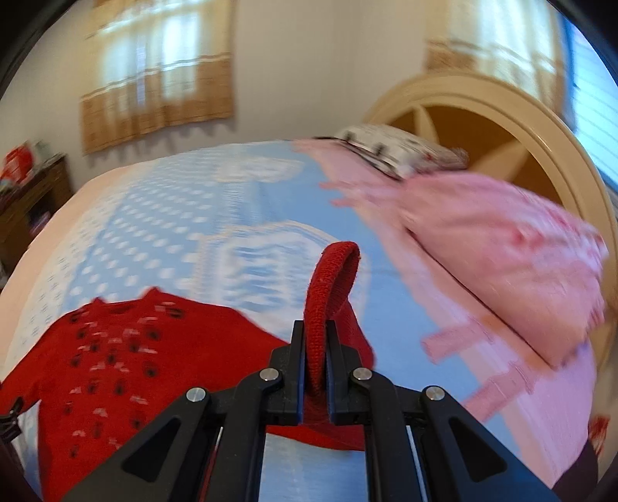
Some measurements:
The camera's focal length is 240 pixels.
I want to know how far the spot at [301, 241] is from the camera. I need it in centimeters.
48cm

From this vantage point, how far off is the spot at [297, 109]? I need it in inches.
65in

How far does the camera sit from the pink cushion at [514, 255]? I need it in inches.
12in

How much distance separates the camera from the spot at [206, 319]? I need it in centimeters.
32cm

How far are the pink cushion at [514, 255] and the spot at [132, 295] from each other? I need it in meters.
0.70m

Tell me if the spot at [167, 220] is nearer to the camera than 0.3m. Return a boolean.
False

